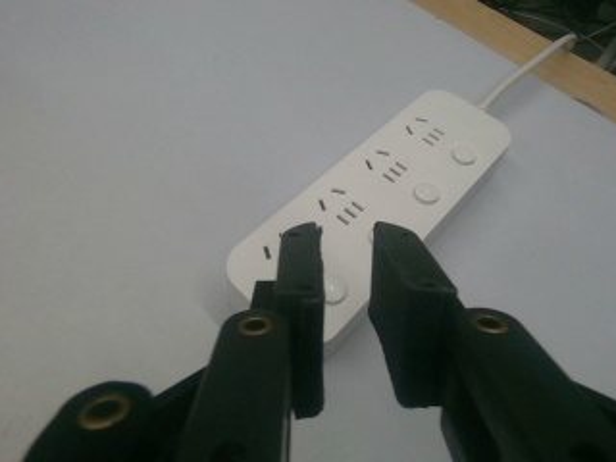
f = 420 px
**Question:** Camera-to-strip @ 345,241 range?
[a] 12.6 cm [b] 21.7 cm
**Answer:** [b]

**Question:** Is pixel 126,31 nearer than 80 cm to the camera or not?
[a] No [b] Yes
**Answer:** [b]

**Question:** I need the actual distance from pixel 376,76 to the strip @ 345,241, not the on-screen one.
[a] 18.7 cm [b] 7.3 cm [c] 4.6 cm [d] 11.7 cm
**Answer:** [a]

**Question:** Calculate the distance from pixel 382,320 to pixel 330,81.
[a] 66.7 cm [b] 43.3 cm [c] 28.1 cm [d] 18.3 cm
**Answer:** [c]

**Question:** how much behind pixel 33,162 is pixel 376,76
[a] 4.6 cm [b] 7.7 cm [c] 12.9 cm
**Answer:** [b]

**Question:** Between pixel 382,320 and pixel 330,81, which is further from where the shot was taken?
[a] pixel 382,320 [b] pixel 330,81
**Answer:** [b]

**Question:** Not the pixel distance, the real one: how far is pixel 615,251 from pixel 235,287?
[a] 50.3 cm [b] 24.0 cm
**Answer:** [b]

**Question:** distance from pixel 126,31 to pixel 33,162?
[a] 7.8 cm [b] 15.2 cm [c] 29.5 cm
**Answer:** [b]

